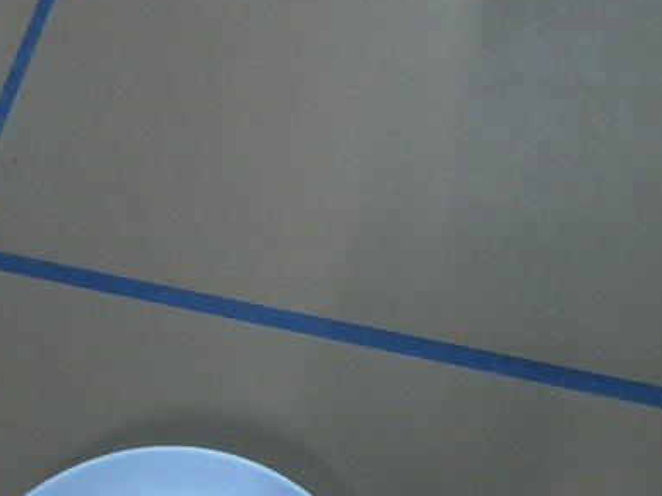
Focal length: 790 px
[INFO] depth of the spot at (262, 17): 456 millimetres
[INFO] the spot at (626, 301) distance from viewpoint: 380 millimetres
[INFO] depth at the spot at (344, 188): 420 millimetres
